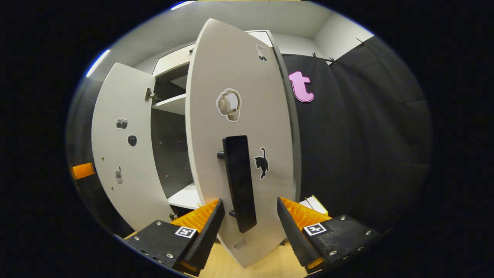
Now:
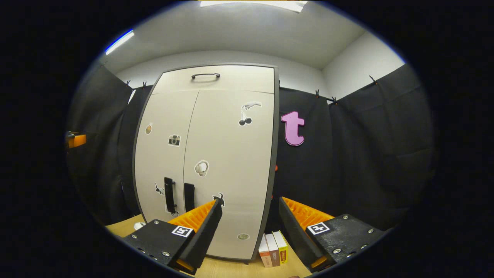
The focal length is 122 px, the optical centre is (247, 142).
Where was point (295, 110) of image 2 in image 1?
[298, 70]
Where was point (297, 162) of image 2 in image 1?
[314, 119]
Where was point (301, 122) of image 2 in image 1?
[307, 80]
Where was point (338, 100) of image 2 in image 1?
[336, 60]
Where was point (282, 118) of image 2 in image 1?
[289, 78]
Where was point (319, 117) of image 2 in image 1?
[323, 75]
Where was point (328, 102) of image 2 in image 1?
[327, 62]
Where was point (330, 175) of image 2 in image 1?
[350, 132]
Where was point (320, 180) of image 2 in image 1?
[342, 137]
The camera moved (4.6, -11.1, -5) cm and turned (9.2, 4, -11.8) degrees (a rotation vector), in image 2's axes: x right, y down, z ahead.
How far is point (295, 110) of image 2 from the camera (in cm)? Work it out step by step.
In image 1: (298, 70)
Lens distortion: too large to triangulate
Depth by eye ≈ 78.4 cm
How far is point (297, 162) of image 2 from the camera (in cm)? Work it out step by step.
In image 1: (314, 119)
Lens distortion: too large to triangulate
Depth by eye ≈ 71.6 cm
